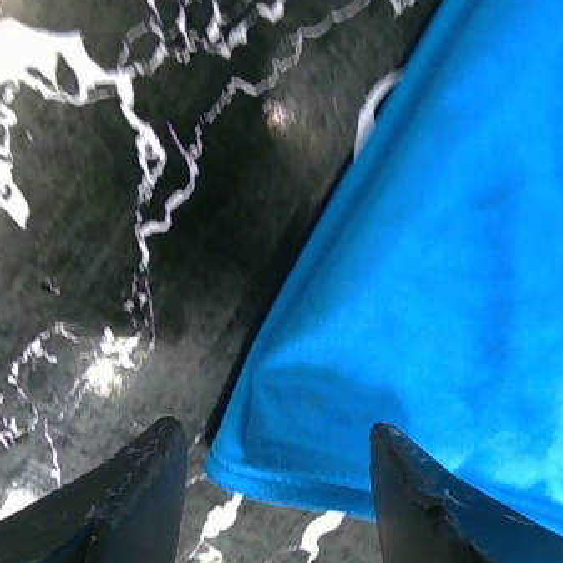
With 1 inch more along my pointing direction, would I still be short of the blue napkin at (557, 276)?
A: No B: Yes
B: Yes
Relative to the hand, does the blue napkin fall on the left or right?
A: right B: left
A: right
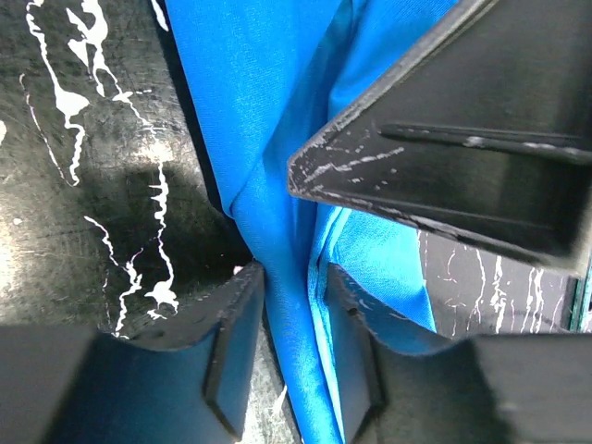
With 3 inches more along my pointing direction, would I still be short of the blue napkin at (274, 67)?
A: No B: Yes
A: No
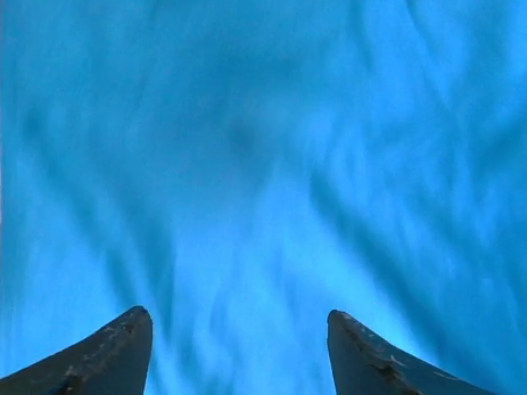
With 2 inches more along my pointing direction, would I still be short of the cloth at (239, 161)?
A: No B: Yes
B: Yes
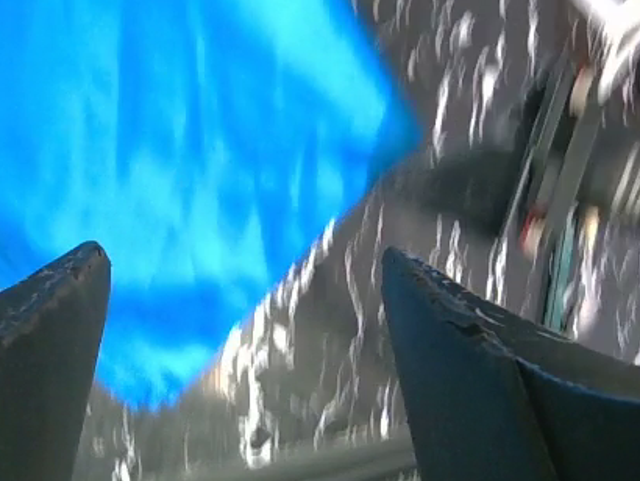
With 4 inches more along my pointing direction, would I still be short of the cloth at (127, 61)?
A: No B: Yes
B: Yes
